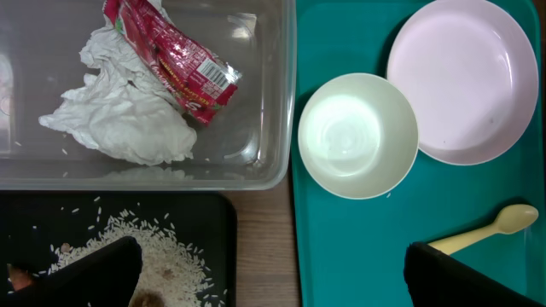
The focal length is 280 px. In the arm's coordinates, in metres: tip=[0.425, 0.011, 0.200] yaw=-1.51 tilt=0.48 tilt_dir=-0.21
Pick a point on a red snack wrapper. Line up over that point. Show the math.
Red snack wrapper: at (200, 79)
Spot straight below the gripper: (247, 187)
Offset right in the image ≈ -0.047 m
Offset up in the image ≈ 0.105 m
Image right, in the arm's axes = (cos(yaw), sin(yaw)) = (cos(-1.51), sin(-1.51)) = (0.061, -0.998)
Image up, in the arm's axes = (-sin(yaw), cos(yaw)) = (0.998, 0.061)
Move = offset right * image right + offset up * image up = -0.047 * (0.061, -0.998) + 0.105 * (0.998, 0.061) = (0.102, 0.053) m
Target = tip + move = (0.425, 0.011) + (0.102, 0.053) = (0.527, 0.064) m
Length of the move = sqrt(0.102^2 + 0.053^2) = 0.115 m
Lined up before the move (within 0.02 m)? 0.115 >= 0.02, so no
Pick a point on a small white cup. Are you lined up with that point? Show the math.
Small white cup: at (357, 132)
Spot straight below the gripper: (247, 187)
Offset right in the image ≈ 0.120 m
Offset up in the image ≈ 0.060 m
Image right, in the arm's axes = (cos(yaw), sin(yaw)) = (cos(-1.51), sin(-1.51)) = (0.061, -0.998)
Image up, in the arm's axes = (-sin(yaw), cos(yaw)) = (0.998, 0.061)
Move = offset right * image right + offset up * image up = 0.120 * (0.061, -0.998) + 0.060 * (0.998, 0.061) = (0.067, -0.116) m
Target = tip + move = (0.425, 0.011) + (0.067, -0.116) = (0.492, -0.105) m
Length of the move = sqrt(0.067^2 + (-0.116)^2) = 0.134 m
Lined up (within 0.02 m)? 0.134 >= 0.02, so no
